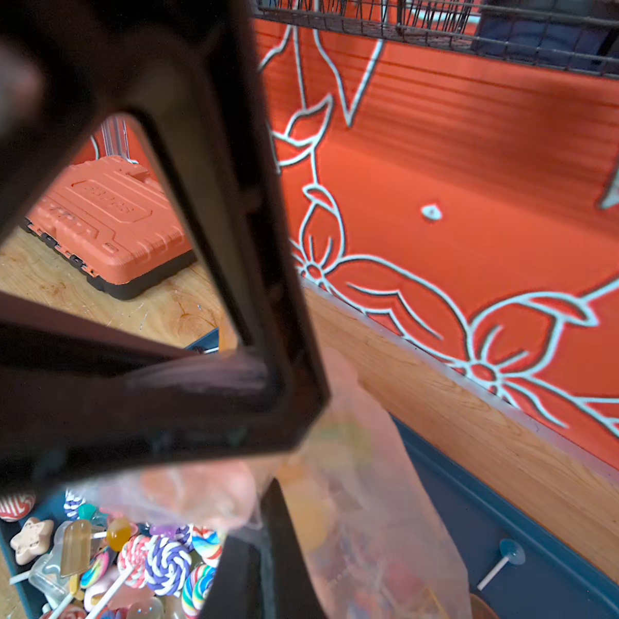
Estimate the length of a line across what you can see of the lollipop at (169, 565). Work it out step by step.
Actual size ≈ 2.5 cm
Edges: (146, 564), (191, 567)
Size in pixels = √((191 − 146)² + (567 − 564)²) = 45 px
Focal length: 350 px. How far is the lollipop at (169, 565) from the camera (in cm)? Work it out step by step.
Distance = focal length × actual size ÷ size in pixels = 350 × 2.5 ÷ 45 = 19.4 cm
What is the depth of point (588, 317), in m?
0.325
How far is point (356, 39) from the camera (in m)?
0.353
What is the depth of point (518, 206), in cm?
33.1
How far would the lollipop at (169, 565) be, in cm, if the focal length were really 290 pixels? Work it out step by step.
Distance = focal length × actual size ÷ size in pixels = 290 × 2.5 ÷ 45 = 16.1 cm
